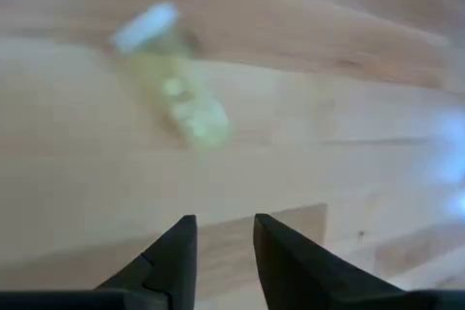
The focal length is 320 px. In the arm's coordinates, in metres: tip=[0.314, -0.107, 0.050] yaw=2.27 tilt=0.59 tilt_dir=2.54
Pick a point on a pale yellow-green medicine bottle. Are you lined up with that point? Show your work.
Pale yellow-green medicine bottle: at (149, 43)
Where the gripper would land: (154, 192)
Gap right in the picture ≈ 0.000 m
Gap up in the picture ≈ 0.071 m
Picture right, in the arm's axes = (cos(yaw), sin(yaw)) = (cos(2.27), sin(2.27)) = (-0.644, 0.765)
Picture up, in the arm's axes = (-sin(yaw), cos(yaw)) = (-0.765, -0.644)
Move = gap right × picture right + gap up × picture up = 0.000 × (-0.644, 0.765) + 0.071 × (-0.765, -0.644) = (-0.054, -0.046) m
New position = tip + move = (0.314, -0.107) + (-0.054, -0.046) = (0.260, -0.153) m
Length of the move = √((-0.054)² + (-0.046)²) = 0.071 m
Lined up (within 0.02 m)? 0.071 ≥ 0.02, so no
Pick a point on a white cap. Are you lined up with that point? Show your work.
White cap: at (153, 21)
Where the gripper would land: (154, 192)
Gap right in the picture ≈ 0.002 m
Gap up in the picture ≈ 0.080 m
Picture right, in the arm's axes = (cos(yaw), sin(yaw)) = (cos(2.27), sin(2.27)) = (-0.644, 0.765)
Picture up, in the arm's axes = (-sin(yaw), cos(yaw)) = (-0.765, -0.644)
Move = gap right × picture right + gap up × picture up = 0.002 × (-0.644, 0.765) + 0.080 × (-0.765, -0.644) = (-0.062, -0.050) m
New position = tip + move = (0.314, -0.107) + (-0.062, -0.050) = (0.252, -0.157) m
Length of the move = √((-0.062)² + (-0.050)²) = 0.080 m
Lined up (within 0.02 m)? 0.080 ≥ 0.02, so no
